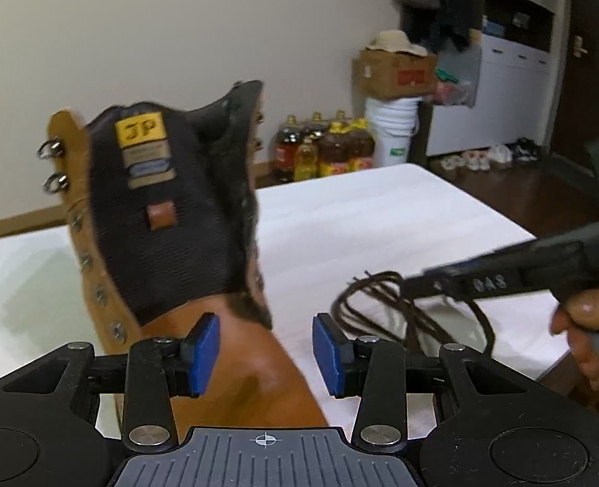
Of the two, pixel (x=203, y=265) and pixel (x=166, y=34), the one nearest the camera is pixel (x=203, y=265).
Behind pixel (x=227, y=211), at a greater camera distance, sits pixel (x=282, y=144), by 180 centimetres.
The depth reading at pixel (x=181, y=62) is 164 centimetres.
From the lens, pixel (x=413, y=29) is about 218 centimetres away.
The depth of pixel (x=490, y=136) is 262 centimetres.
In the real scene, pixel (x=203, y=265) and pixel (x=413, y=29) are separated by 251 centimetres, point to point.
